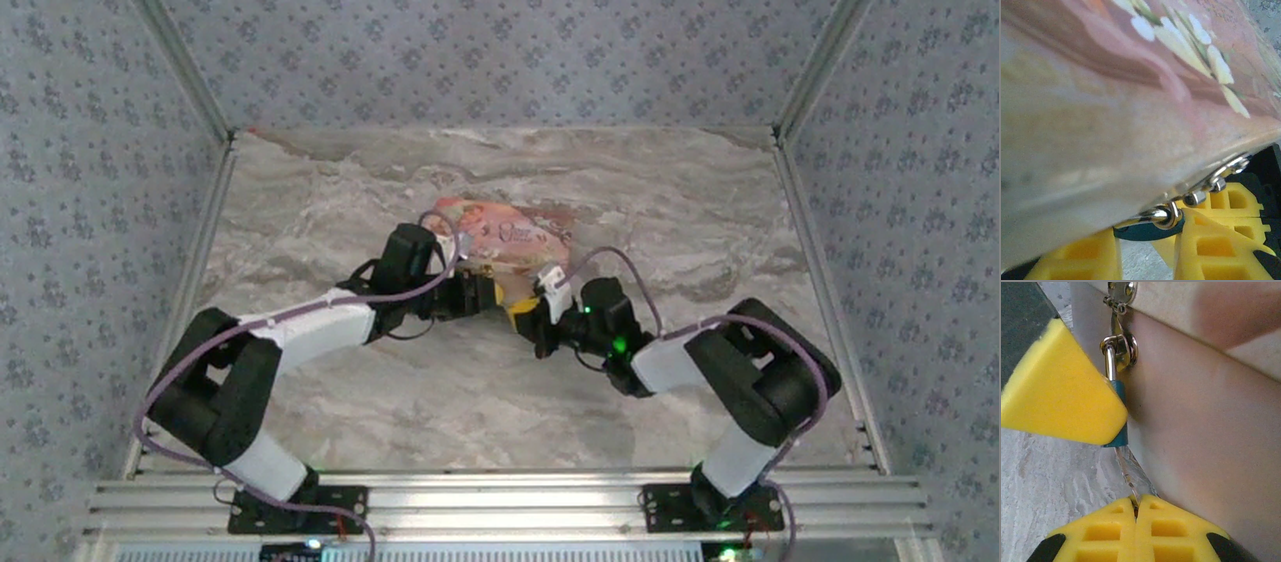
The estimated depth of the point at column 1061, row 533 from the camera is six centimetres.
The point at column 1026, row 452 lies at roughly twenty-four centimetres from the camera.
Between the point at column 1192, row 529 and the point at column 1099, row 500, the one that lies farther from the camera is the point at column 1099, row 500.
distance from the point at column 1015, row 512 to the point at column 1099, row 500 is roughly eight centimetres
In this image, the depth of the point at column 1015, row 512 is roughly nineteen centimetres.
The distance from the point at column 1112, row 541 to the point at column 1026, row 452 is twenty-one centimetres.
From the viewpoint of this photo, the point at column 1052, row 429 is six centimetres away.
